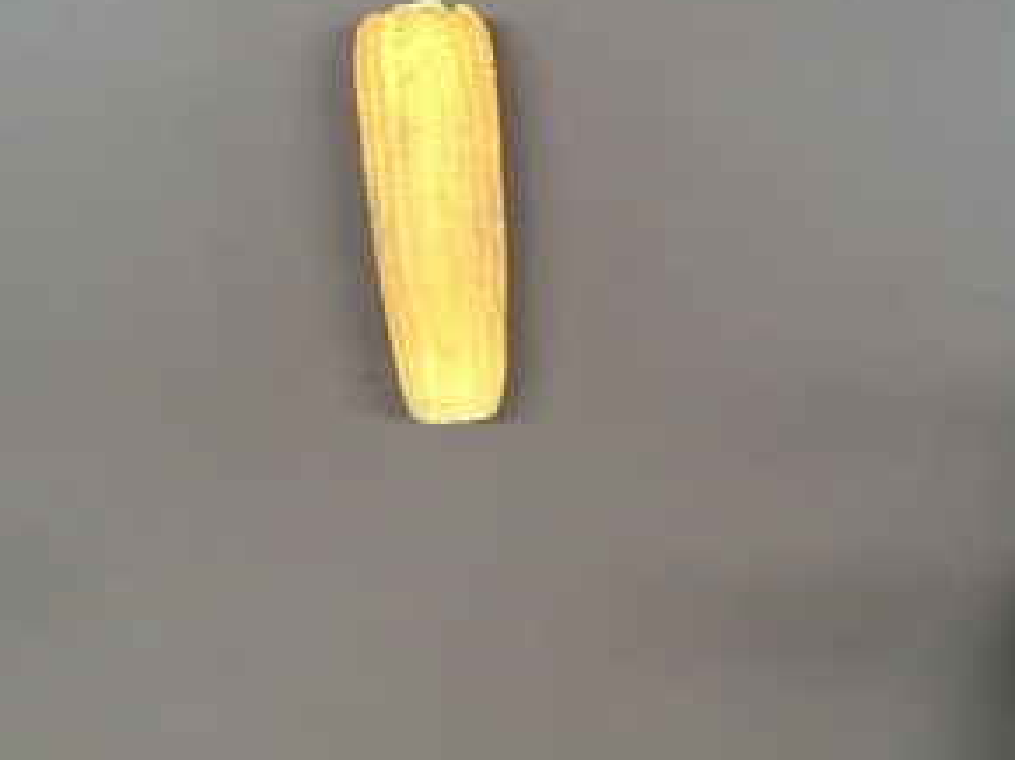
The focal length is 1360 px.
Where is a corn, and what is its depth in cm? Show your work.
Position in the image: (421, 54)
Edge pixels: (419, 5), (454, 420)
Size in the image = sqrt((454 - 419)^2 + (420 - 5)^2) = 416 px
True size: about 15.1 cm
Distance = focal length * true size / size in the image = 1360 * 15.1 / 416 = 49.4 cm
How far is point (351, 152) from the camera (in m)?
0.52
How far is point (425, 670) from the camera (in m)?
0.57
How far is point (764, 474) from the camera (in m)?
0.55
